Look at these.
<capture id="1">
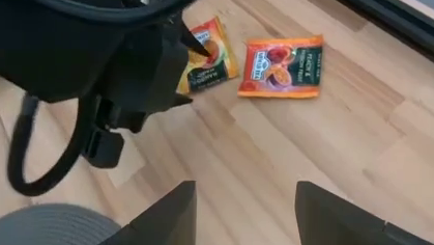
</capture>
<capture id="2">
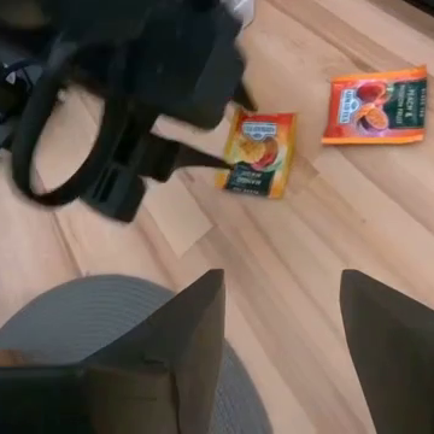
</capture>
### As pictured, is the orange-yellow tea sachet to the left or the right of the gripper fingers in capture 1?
Right

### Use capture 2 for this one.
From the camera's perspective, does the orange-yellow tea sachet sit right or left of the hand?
Right

